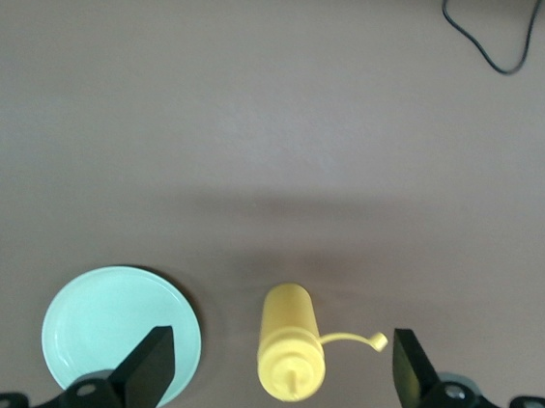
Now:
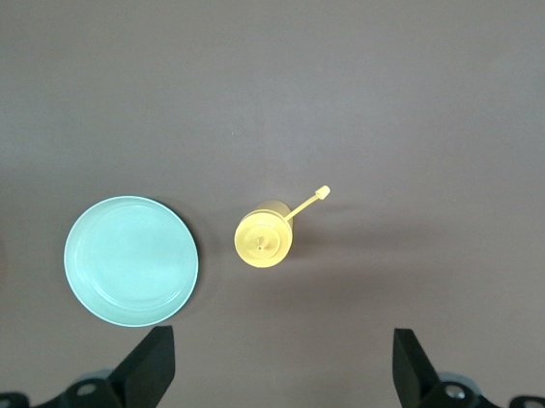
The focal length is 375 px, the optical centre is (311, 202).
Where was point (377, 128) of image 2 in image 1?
[416, 217]
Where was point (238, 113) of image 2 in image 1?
[263, 183]
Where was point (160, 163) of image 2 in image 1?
[167, 229]
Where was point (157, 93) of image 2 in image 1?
[173, 149]
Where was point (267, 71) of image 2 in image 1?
[301, 140]
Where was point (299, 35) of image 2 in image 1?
[342, 104]
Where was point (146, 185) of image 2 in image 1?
[148, 252]
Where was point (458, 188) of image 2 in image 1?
[494, 289]
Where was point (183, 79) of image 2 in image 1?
[204, 137]
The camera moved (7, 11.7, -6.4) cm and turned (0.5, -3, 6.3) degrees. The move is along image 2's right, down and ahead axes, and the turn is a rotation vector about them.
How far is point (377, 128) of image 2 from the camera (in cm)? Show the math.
Same point in image 1: (416, 217)
Lens distortion: small
Corrected for the turn = (416, 217) rotated by (-0.5, 3, -6.3) degrees = (439, 208)
Shift in y = 208 - 128 = 80 px
Pixels from centre = 208 - 202 = 6 px
Depth = (focal length × move down - pixels from centre × move ahead) / shift = (375 × 11.7 - 6 × (-6.4)) / 80 = (4387.5 - (-38.4)) / 80 = 4425.9 / 80 = 55.3 cm
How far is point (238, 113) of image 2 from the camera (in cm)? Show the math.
Same point in image 1: (263, 183)
Lens distortion: small
Corrected for the turn = (263, 183) rotated by (-0.5, 3, -6.3) degrees = (281, 191)
Shift in y = 191 - 113 = 78 px
Pixels from centre = 191 - 202 = -11 px
Depth = (focal length × move down - pixels from centre × move ahead) / shift = (375 × 11.7 - (-11) × (-6.4)) / 78 = (4387.5 - 70.4) / 78 = 4317.1 / 78 = 55.3 cm
